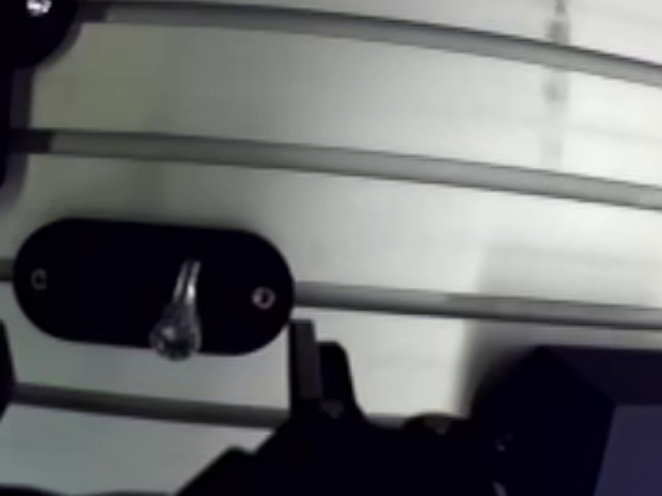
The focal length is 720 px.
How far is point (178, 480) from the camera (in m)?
0.280
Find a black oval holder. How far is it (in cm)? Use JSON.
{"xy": [94, 264], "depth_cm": 25.2}
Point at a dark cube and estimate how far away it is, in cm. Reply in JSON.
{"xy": [627, 431], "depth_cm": 20.3}
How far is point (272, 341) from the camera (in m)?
0.258
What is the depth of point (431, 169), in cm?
26.6
